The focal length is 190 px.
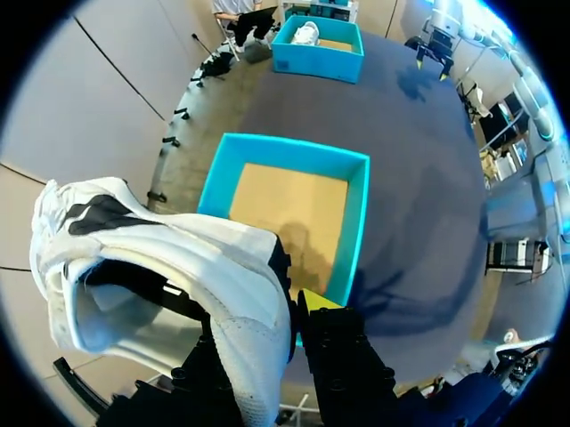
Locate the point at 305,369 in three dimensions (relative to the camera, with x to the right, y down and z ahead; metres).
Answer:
(0.061, 0.416, 0.390)

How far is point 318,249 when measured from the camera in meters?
0.437

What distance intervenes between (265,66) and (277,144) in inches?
74.86

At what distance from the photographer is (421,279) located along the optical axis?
1.331 feet

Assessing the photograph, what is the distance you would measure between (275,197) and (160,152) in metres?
1.578

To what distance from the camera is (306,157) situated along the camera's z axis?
38.6cm

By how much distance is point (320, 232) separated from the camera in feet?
1.454

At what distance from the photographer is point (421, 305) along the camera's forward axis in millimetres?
392

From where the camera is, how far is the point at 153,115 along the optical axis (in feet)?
3.593

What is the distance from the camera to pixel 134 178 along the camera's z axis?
1.077 meters

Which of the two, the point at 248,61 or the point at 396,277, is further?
the point at 248,61

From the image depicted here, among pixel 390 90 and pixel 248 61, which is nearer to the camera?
pixel 390 90

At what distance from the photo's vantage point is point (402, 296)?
0.404 meters

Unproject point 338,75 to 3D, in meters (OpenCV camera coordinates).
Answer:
(0.195, -0.504, 0.504)

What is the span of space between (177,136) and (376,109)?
164.3 cm

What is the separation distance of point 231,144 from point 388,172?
420 mm

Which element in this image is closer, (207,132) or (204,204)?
(204,204)
